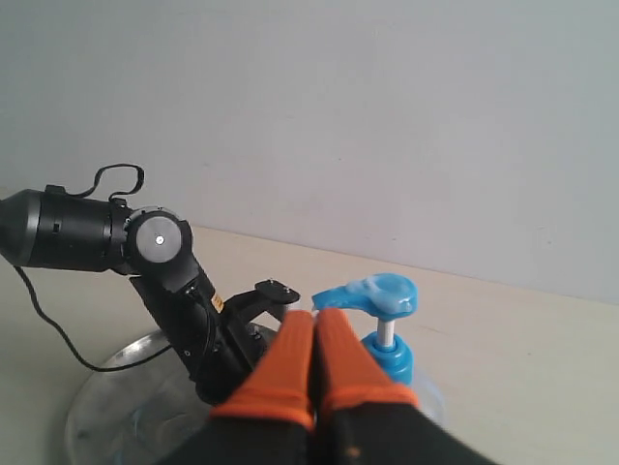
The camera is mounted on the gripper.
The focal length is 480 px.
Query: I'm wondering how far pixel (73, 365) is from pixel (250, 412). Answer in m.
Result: around 0.589 metres
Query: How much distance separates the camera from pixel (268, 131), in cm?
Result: around 73.1 centimetres
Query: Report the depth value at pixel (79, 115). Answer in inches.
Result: around 33.4 inches
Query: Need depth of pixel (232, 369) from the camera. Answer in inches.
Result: around 15.3 inches
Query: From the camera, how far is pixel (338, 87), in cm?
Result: around 65.8 centimetres
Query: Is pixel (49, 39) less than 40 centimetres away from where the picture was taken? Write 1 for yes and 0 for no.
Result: 0
